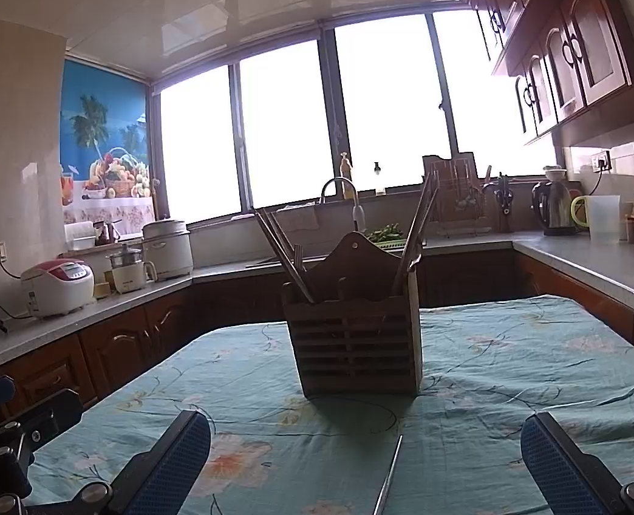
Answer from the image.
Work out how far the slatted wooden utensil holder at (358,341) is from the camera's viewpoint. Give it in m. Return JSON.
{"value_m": 0.37}

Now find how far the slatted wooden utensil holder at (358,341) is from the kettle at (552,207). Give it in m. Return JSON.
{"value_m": 1.23}

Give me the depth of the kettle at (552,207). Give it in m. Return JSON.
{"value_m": 1.22}

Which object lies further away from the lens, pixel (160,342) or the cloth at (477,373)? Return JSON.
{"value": "pixel (160,342)"}

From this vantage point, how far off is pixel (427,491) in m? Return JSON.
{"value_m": 0.21}

